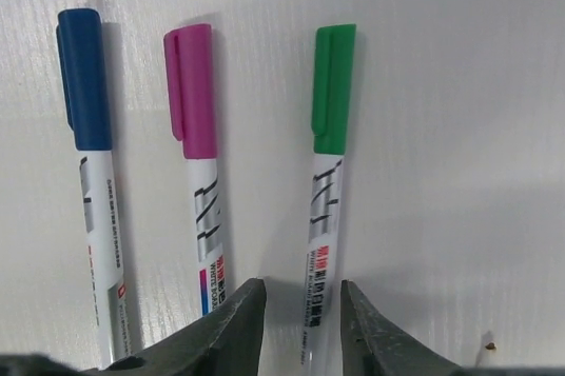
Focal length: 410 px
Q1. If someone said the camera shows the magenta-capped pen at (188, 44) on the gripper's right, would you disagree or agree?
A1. Disagree

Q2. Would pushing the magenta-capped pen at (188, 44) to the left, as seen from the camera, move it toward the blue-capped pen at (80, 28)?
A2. Yes

